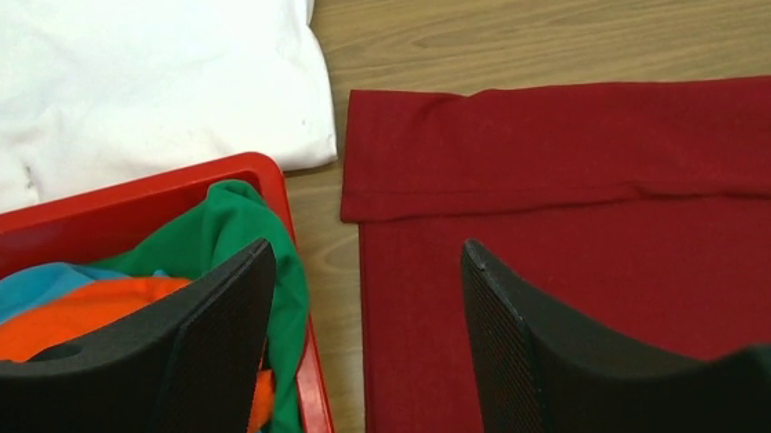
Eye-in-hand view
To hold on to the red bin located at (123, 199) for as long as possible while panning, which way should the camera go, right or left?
left
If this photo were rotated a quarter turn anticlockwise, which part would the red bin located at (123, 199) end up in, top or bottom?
bottom
